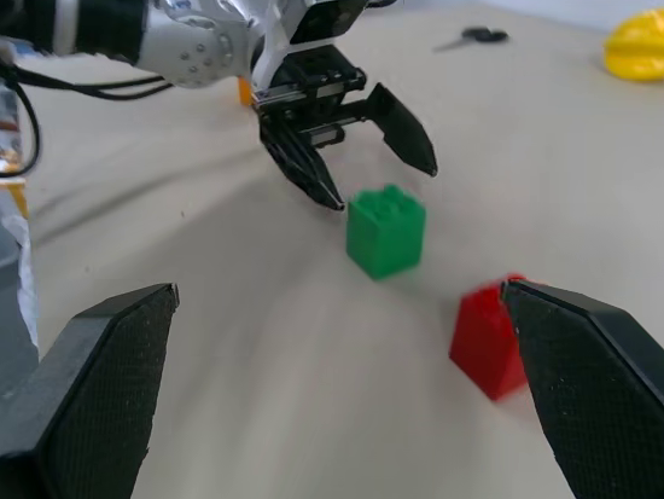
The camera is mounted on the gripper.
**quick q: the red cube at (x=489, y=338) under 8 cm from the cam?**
No

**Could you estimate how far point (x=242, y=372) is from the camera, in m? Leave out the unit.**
0.207

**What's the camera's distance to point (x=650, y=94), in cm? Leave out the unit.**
46.9

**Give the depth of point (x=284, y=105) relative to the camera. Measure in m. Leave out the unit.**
0.294

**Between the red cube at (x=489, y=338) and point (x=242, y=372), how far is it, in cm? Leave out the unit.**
10.5

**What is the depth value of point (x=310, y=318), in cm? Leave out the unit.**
23.5

